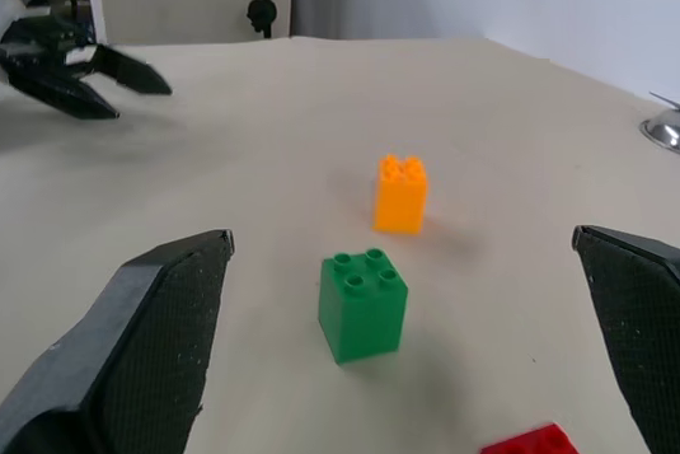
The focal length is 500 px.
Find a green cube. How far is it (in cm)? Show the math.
Position in the image: (362, 305)
Edges: (357, 254), (369, 356)
Span in the image = √((369 − 357)² + (356 − 254)²) = 103 px
True span ≈ 4.8 cm
Depth = focal length × true span ÷ span in the image = 500 × 4.8 ÷ 103 = 23.3 cm
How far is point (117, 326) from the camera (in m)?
0.063
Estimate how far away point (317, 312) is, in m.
0.258
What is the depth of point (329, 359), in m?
0.234
